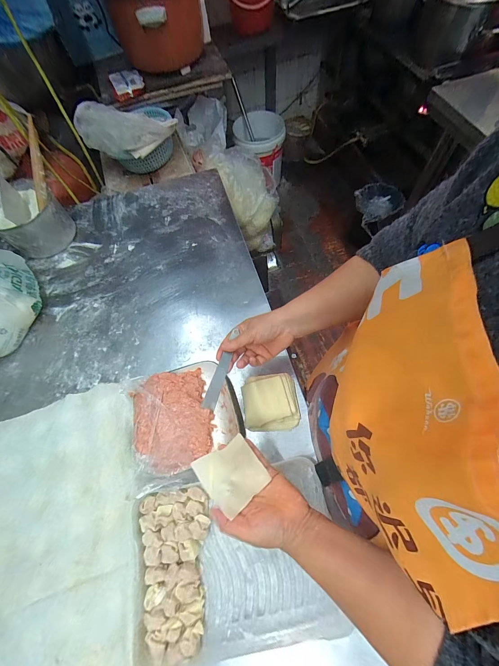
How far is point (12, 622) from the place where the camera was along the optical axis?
0.39m

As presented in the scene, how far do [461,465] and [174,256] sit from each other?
679 millimetres

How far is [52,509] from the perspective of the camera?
44.4 centimetres

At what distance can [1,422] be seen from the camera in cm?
51.4

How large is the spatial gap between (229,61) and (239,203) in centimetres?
125.8

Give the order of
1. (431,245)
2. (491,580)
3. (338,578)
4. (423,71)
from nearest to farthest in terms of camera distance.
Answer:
(491,580) → (431,245) → (338,578) → (423,71)

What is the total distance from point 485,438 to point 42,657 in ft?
1.99

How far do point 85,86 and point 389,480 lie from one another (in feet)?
5.14

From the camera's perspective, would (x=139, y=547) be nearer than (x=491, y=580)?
No

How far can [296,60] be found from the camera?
163.4cm

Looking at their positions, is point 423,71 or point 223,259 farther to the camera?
point 423,71

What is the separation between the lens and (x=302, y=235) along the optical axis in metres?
1.70

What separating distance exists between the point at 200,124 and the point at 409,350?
1.58 metres

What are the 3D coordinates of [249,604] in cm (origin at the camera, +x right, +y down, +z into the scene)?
(0.0, 40.4, 40.0)

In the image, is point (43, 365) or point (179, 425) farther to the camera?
point (43, 365)

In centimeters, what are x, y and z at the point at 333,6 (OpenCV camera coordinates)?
(40.1, -156.0, 128.3)

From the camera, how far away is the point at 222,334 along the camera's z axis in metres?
0.59

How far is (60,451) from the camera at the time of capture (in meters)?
0.48

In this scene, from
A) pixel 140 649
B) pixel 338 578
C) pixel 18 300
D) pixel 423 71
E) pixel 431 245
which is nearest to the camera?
pixel 431 245

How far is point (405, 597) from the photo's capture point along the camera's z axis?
0.25m

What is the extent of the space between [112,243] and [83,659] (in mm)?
783

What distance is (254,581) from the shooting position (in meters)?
0.41

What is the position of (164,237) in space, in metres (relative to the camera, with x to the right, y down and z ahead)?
(-0.226, -0.252, 0.712)
